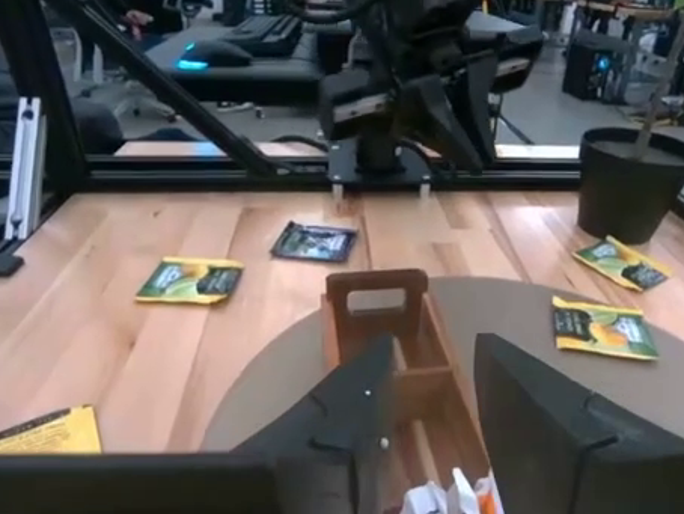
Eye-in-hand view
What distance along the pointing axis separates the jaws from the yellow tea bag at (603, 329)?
About 25.8 centimetres.
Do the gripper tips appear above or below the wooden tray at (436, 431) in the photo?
Above.
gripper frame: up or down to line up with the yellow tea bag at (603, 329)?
Down.
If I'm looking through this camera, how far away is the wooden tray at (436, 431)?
About 29.5 centimetres.
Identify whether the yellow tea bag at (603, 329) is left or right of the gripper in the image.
Right.
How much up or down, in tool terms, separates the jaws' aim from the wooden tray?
Down by 13.9 centimetres.
